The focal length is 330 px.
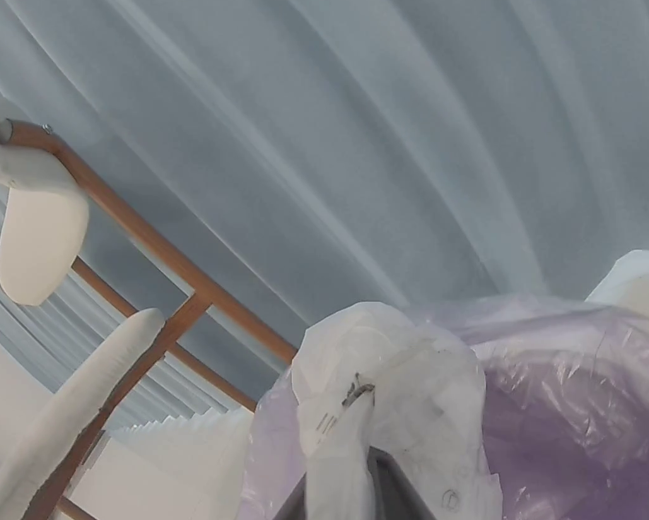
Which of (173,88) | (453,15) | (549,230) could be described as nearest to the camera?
(453,15)

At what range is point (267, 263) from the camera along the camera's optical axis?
50.9 cm

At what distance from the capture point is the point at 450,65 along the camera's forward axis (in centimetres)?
27.4

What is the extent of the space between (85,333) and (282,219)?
37.55 inches

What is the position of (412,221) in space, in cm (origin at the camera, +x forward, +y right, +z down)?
(44.2, 12.0, -5.5)

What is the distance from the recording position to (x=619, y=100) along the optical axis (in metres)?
0.256

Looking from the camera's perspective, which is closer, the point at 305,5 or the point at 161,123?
the point at 305,5

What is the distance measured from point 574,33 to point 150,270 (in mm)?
780

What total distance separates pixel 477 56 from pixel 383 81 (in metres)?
0.136

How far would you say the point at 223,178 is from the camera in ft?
1.577

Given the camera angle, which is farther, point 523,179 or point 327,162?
point 327,162

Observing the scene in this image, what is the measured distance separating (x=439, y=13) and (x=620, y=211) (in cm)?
34.7

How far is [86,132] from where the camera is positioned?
52.5cm

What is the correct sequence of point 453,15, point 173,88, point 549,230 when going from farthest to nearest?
1. point 173,88
2. point 549,230
3. point 453,15

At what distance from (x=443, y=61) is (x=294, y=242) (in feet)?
1.104

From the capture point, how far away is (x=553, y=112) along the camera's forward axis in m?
0.296

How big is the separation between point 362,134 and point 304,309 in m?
0.282

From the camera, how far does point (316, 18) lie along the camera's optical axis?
359mm

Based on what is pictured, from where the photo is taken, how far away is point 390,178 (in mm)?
424

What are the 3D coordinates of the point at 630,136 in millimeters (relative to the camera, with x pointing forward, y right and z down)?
(271, 347, -154)

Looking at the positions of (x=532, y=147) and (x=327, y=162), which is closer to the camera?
(x=532, y=147)

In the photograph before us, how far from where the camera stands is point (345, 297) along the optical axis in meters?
0.559

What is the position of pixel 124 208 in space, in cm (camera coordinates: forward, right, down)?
(38.6, -25.6, -6.9)
